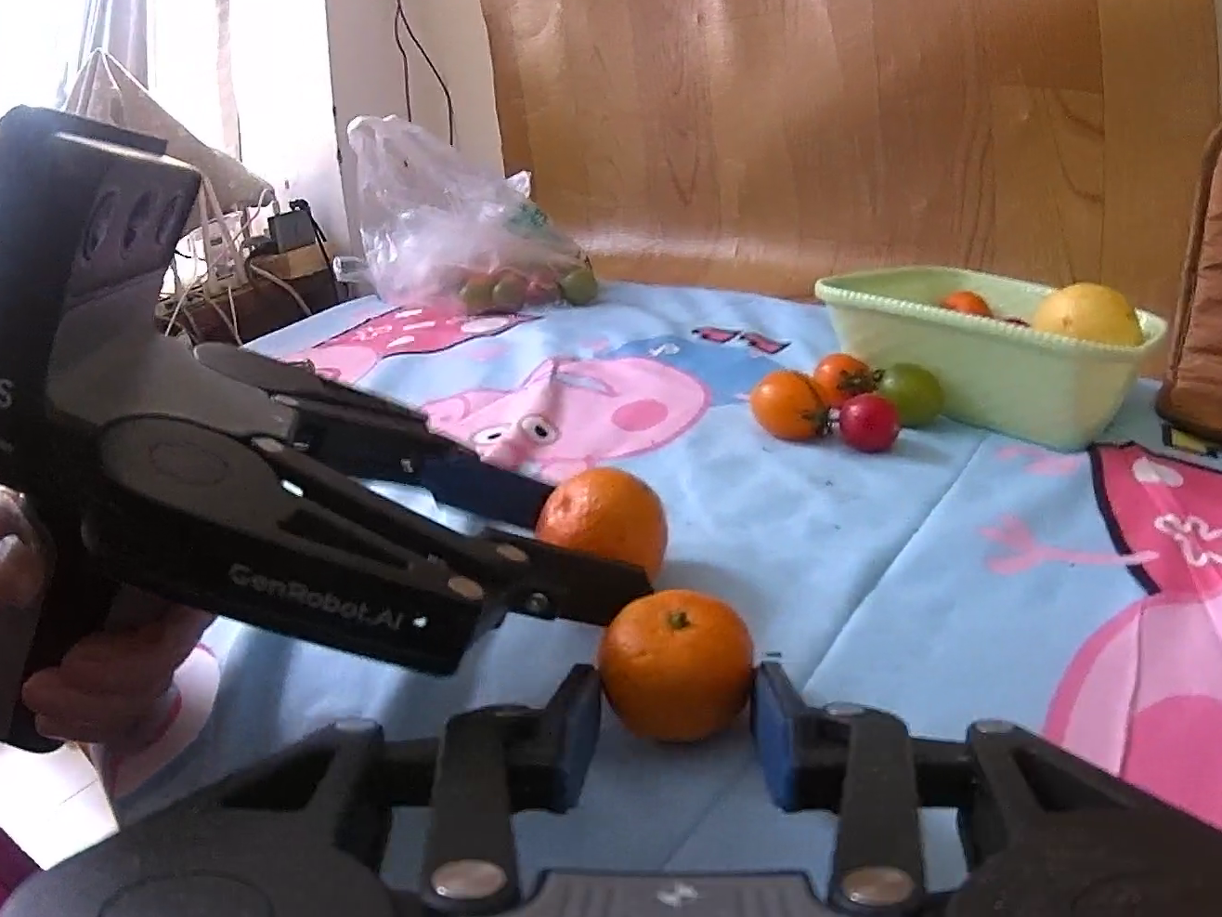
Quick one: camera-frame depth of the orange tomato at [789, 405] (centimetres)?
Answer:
approximately 28.6 cm
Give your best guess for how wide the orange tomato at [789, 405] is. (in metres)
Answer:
approximately 0.030 m
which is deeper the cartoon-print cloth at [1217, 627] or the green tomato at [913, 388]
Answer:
the green tomato
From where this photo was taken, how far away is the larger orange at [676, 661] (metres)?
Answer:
approximately 0.136 m
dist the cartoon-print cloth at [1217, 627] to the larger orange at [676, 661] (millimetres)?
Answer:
approximately 170 mm
